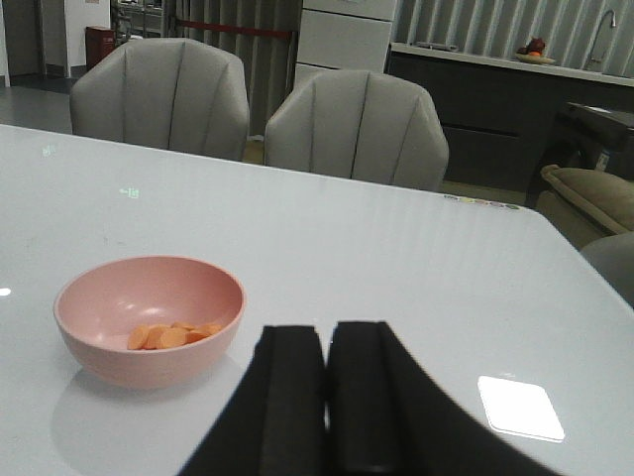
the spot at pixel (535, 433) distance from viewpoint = 15 in
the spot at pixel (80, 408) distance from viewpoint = 13 in
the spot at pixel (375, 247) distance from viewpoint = 25 in
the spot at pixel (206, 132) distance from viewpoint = 50 in
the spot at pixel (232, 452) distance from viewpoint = 3 in
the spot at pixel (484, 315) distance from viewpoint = 20 in
